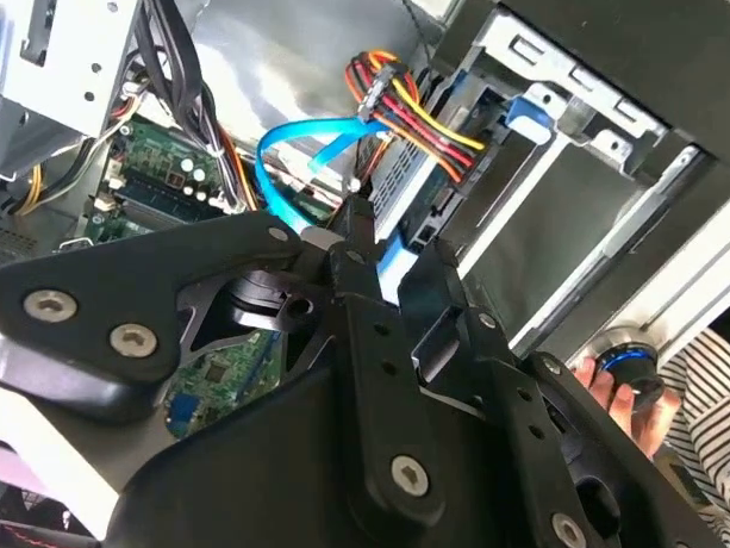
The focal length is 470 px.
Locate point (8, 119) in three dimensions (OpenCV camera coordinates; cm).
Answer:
(-13.2, -5.7, 17.2)

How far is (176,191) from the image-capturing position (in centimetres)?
32.0

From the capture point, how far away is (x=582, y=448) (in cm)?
9.9

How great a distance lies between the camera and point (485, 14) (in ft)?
0.478

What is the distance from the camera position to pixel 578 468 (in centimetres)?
9.9

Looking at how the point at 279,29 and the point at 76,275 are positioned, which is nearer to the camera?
the point at 76,275

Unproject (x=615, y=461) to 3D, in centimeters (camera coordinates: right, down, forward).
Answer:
(4.9, 3.7, 9.3)

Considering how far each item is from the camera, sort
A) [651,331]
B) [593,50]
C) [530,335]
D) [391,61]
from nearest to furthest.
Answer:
[593,50]
[391,61]
[530,335]
[651,331]

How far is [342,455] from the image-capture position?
2.70 inches

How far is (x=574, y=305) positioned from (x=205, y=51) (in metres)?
0.265

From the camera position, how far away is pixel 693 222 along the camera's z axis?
186mm

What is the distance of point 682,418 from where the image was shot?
726 mm

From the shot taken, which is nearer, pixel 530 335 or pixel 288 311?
pixel 288 311

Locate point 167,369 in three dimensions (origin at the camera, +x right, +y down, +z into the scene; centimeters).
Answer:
(-2.7, 1.3, 6.5)

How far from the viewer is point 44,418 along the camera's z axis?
0.197 ft

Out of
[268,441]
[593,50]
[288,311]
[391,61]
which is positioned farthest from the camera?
[391,61]

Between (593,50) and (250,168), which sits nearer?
(593,50)

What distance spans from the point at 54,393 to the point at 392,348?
0.052m

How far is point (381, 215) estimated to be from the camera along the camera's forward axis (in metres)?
0.222

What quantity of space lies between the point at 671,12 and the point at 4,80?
215 mm

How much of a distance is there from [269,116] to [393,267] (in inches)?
6.86

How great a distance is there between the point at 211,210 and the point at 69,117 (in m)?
0.166

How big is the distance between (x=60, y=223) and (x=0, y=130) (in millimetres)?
181
